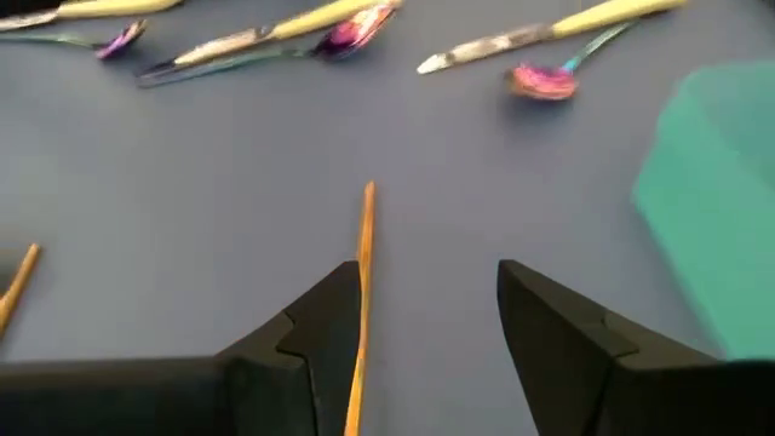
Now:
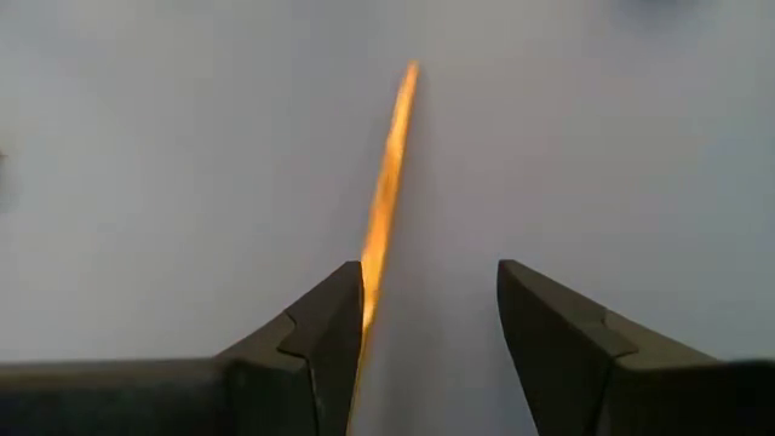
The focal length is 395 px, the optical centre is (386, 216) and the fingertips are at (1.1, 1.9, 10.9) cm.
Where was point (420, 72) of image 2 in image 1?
[377, 187]
